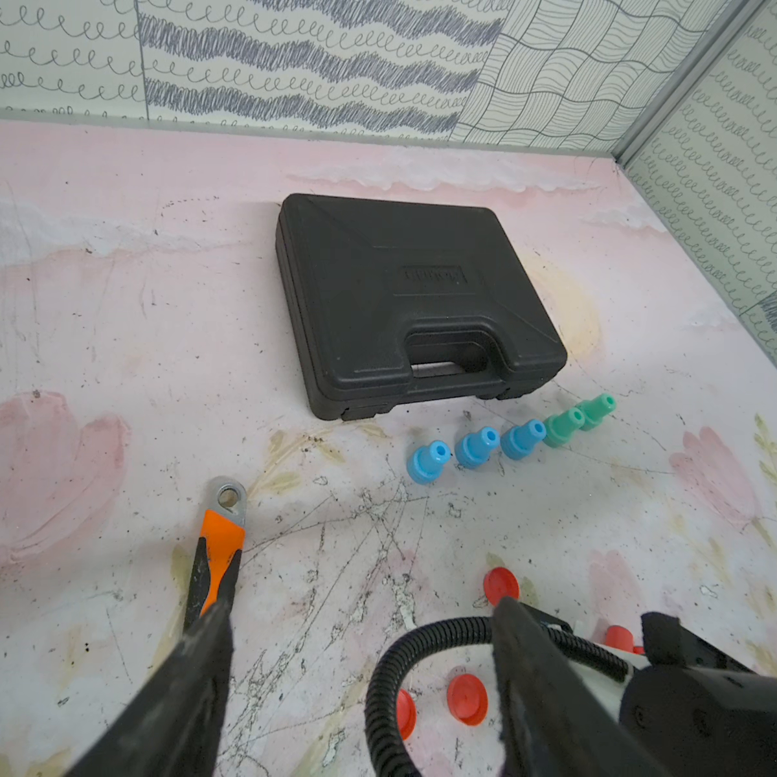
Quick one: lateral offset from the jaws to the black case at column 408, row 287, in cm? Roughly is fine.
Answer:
4 to the right
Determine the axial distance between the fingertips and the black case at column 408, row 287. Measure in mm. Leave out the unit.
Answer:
296
